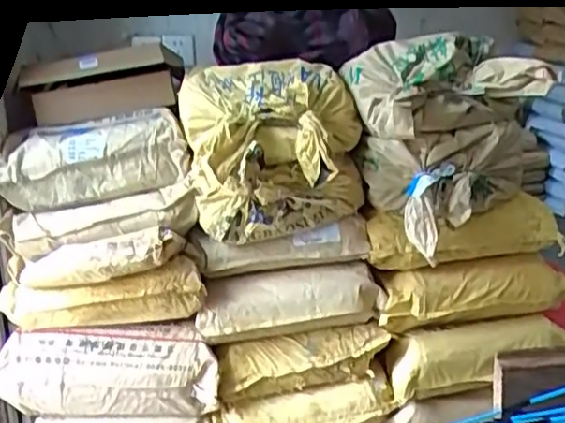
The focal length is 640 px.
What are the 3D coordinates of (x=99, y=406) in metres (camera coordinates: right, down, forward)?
(-0.384, 0.411, 1.373)

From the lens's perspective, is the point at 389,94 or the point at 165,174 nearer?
the point at 389,94

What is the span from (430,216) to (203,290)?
489 millimetres

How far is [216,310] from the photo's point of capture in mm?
1372

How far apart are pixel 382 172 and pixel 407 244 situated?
6.30 inches

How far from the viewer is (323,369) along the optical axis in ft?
4.652

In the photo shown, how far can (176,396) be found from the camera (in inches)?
53.96

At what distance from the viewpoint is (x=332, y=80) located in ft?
4.345

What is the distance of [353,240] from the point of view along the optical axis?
1.382 meters

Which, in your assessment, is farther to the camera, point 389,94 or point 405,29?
point 405,29

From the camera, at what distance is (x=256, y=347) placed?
140.8 cm

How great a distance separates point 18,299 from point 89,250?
183 mm

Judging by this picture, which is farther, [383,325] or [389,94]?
[383,325]

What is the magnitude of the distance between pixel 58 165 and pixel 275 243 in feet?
1.544

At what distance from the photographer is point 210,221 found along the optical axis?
4.400ft

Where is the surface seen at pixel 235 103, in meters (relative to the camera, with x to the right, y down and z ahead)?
(-0.093, -0.217, 1.296)

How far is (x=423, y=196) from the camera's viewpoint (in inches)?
52.16

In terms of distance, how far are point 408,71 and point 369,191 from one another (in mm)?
272

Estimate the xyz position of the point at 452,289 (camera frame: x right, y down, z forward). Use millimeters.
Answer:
(361, 167, 1360)

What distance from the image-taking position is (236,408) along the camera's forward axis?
1401 mm

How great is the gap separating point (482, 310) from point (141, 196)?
0.767 metres
